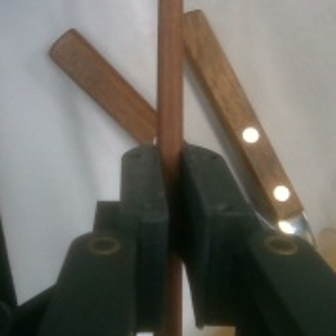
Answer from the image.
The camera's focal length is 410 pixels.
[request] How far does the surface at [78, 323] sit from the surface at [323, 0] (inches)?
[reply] 7.8 inches
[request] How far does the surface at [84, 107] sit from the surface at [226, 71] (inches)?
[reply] 2.5 inches
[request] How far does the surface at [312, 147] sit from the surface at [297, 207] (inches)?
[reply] 1.3 inches
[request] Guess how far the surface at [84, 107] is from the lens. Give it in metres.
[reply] 0.176 metres
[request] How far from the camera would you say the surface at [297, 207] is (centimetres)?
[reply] 17.3 centimetres
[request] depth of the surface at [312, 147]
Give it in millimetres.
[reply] 191 millimetres
